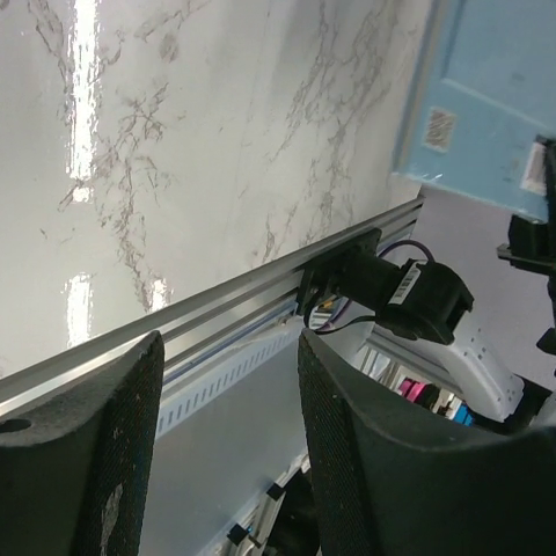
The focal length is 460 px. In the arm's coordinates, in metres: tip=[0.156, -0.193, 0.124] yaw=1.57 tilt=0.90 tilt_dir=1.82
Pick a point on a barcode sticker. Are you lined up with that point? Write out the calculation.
Barcode sticker: at (534, 176)
Going straight down, the gripper lands at: (30, 218)
Error right in the picture ~ 0.240 m
Error up in the picture ~ -0.020 m, ignoring height (the point only appears above the landing spot because of the viewpoint)
Picture right, in the arm's axes = (cos(yaw), sin(yaw)) = (cos(1.57), sin(1.57)) = (0.001, 1.000)
Picture up, in the arm's axes = (-sin(yaw), cos(yaw)) = (-1.000, 0.001)
Move = error right * picture right + error up * picture up = 0.240 * (0.001, 1.000) + (-0.020) * (-1.000, 0.001) = (0.020, 0.240) m
Goal = tip + move = (0.156, -0.193) + (0.020, 0.240) = (0.176, 0.047) m
Length of the move = sqrt(0.020**2 + 0.240**2) = 0.241 m
Lined up (within 0.02 m)? 0.241 >= 0.02, so no
